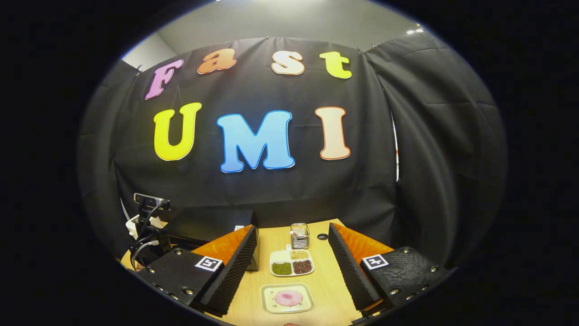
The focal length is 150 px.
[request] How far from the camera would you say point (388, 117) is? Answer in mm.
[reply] around 669 millimetres
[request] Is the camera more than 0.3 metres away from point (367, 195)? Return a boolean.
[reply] true
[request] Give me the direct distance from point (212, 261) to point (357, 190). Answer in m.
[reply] around 0.799 metres
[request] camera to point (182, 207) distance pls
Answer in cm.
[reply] around 58.2 centimetres
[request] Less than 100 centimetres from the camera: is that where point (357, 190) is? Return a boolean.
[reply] true
